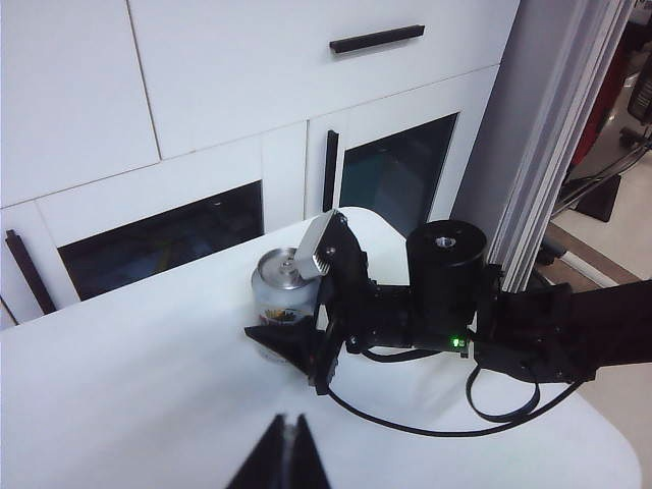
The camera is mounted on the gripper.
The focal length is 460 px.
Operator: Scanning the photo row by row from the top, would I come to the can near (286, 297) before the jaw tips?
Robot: Yes
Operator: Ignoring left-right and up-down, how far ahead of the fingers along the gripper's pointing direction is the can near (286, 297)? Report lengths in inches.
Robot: 11 inches
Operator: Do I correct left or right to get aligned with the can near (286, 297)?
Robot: Left
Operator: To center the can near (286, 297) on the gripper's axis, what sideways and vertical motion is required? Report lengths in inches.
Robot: Left: 1 inch, down: 6 inches
